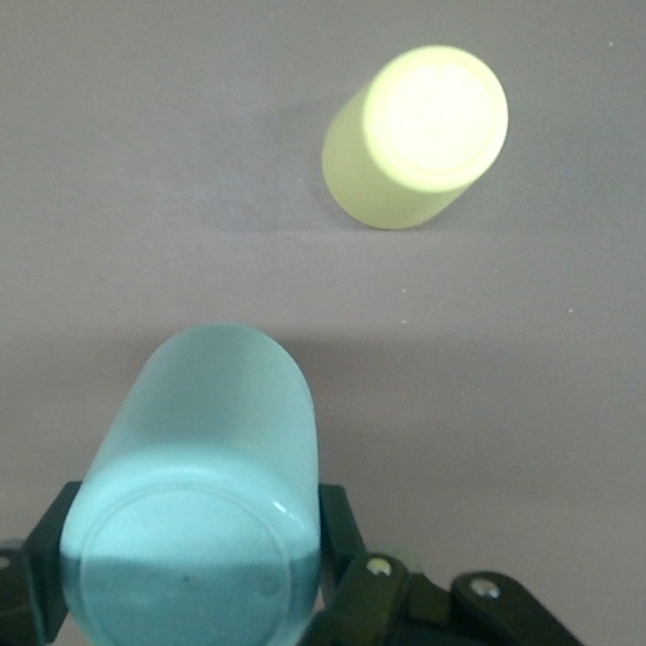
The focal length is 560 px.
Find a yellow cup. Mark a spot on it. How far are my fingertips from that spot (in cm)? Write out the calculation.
Where the fingertips would meet: at (208, 511), depth ≈ 16.4 cm
Yellow cup: at (422, 133), depth ≈ 21.6 cm
Ahead = object depth - fingertip depth = 21.6 - 16.4 = 5.2 cm
Right of the fingertips ≈ 8.0 cm
Down from the fingertips ≈ -12.8 cm
Total distance = sqrt(ahead^2 + right^2 + down^2) = sqrt(5.2^2 + 8.0^2 + (-12.8)^2) = 16.0 cm
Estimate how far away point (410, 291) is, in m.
0.301
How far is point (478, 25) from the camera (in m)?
0.288
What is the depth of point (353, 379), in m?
0.306
